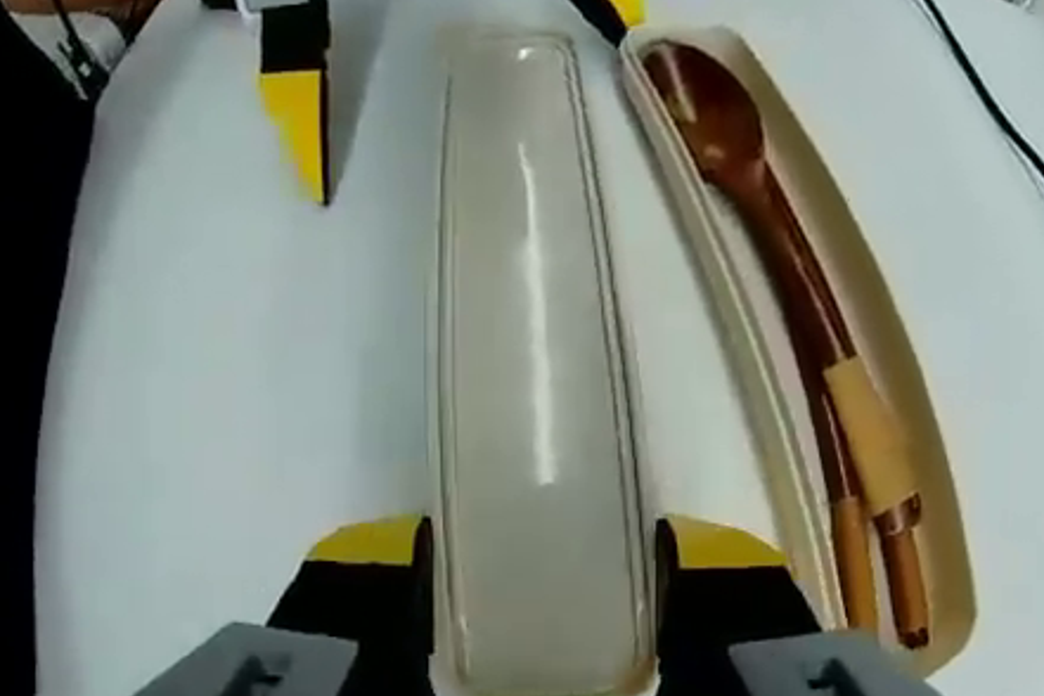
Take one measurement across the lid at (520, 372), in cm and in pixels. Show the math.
True span: about 5.2 cm
Edge pixels: (436, 376), (626, 368)
Span in the image = sqrt((626 - 436)^2 + (376 - 368)^2) = 190 px
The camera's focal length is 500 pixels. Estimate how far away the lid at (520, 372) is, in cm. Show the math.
Depth = focal length * true span / span in the image = 500 * 5.2 / 190 = 13.7 cm
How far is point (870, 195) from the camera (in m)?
0.17
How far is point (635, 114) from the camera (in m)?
0.18
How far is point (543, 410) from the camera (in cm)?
13.2
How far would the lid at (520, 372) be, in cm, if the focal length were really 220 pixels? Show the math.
Depth = focal length * true span / span in the image = 220 * 5.2 / 190 = 6.0 cm
